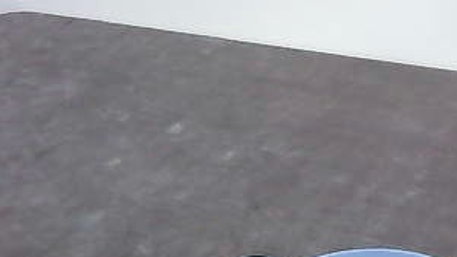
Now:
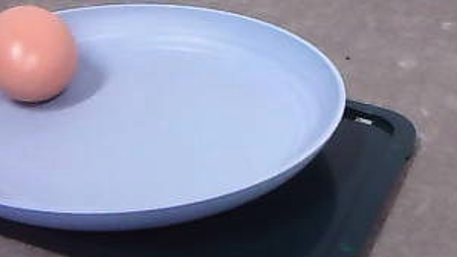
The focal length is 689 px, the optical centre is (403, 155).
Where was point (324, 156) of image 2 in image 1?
out of view
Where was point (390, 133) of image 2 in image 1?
out of view
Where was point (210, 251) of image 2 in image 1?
out of view
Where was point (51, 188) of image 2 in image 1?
out of view
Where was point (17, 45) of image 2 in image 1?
out of view
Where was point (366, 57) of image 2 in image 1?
out of view
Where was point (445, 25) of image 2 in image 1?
out of view
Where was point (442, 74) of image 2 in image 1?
out of view
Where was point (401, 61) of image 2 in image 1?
out of view
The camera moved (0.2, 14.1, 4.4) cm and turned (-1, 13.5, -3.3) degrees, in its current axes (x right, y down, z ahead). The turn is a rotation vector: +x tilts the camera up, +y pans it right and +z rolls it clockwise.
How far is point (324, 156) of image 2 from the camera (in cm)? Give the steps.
Same point in image 1: out of view, so can't triangulate
Depth by eye ≈ 36.1 cm
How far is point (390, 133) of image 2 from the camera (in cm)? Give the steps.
Same point in image 1: out of view, so can't triangulate
Depth by eye ≈ 39.0 cm
